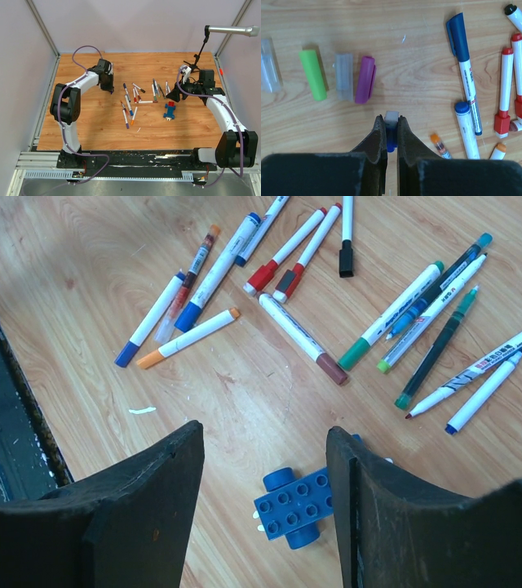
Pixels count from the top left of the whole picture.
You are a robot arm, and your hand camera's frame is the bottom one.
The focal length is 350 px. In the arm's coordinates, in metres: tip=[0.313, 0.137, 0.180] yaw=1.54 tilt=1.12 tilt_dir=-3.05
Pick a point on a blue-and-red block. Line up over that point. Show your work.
Blue-and-red block: pixel (295, 505)
Going straight down, the gripper lands at: (321, 452)
Offset right in the picture ≈ -0.013 m
Offset up in the picture ≈ -0.040 m
Picture right, in the arm's axes = (cos(yaw), sin(yaw)) = (cos(1.54), sin(1.54)) = (0.031, 1.000)
Picture up, in the arm's axes = (-sin(yaw), cos(yaw)) = (-1.000, 0.031)
Move = offset right × picture right + offset up × picture up = -0.013 × (0.031, 1.000) + (-0.040) × (-1.000, 0.031) = (0.040, -0.014) m
Target = tip + move = (0.313, 0.137) + (0.040, -0.014) = (0.353, 0.123) m
Length of the move = √(0.040² + (-0.014)²) = 0.042 m
Lined up before the move (within 0.02 m)? 0.042 ≥ 0.02, so no
